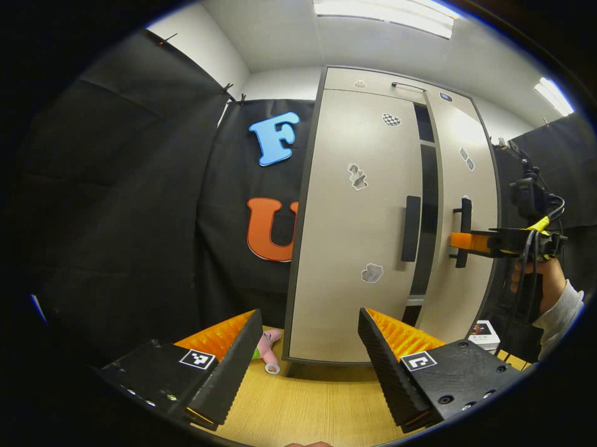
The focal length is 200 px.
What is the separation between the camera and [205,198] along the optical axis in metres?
0.807

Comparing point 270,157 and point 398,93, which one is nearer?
point 398,93

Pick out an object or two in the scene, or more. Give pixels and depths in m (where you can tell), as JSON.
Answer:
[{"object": "bench", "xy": [319, 410]}, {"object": "shoe cabinet", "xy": [357, 217], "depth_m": 0.364}]

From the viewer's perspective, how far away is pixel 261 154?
0.844 m

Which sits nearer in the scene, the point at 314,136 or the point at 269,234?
the point at 314,136

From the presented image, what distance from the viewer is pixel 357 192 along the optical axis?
36.6 cm

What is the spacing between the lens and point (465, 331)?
0.298 metres

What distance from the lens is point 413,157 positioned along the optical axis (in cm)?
35.1

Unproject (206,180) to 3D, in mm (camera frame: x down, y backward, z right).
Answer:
(-215, -809, -415)

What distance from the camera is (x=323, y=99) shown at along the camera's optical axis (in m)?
0.388

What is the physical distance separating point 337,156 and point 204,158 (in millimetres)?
647

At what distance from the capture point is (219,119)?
793 mm

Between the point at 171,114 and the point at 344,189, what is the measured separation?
714 mm

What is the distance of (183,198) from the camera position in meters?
0.676

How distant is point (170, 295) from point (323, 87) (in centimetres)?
90.6

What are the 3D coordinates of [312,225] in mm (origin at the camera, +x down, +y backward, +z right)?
(5, -374, 26)

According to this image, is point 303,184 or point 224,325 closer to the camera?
point 224,325

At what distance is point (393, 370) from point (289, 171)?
83.3 centimetres
